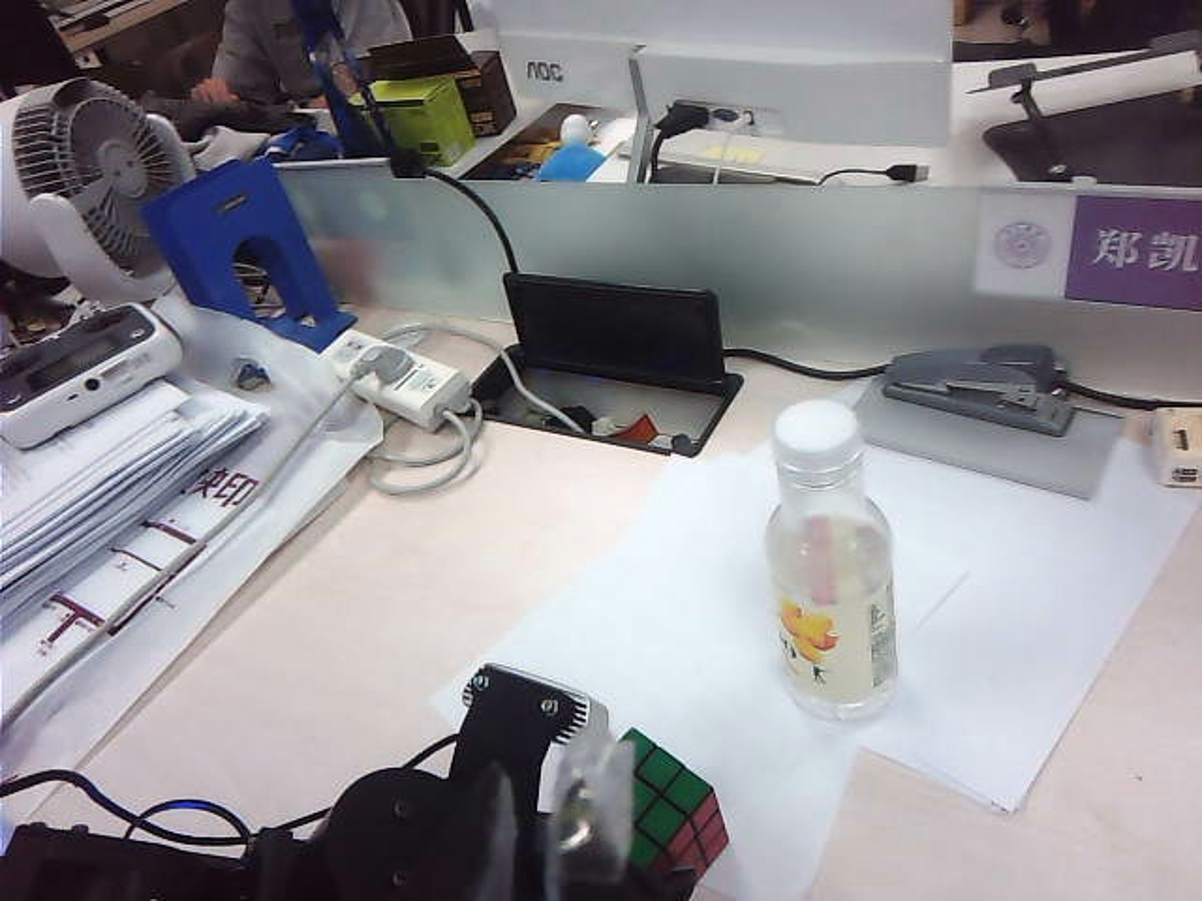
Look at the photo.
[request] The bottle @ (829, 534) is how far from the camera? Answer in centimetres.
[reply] I'd say 41.0 cm.
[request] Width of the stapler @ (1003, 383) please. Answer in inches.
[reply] It's about 2.1 in across.
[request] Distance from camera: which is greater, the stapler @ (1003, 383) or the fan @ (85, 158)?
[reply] The fan is the more distant one.
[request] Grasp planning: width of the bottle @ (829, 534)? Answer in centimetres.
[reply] About 5.9 cm, judging by the image.
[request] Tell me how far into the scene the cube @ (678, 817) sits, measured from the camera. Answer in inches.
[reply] Depth: 16.4 in.
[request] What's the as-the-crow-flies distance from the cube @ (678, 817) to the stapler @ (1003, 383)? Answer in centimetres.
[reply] ~40.2 cm
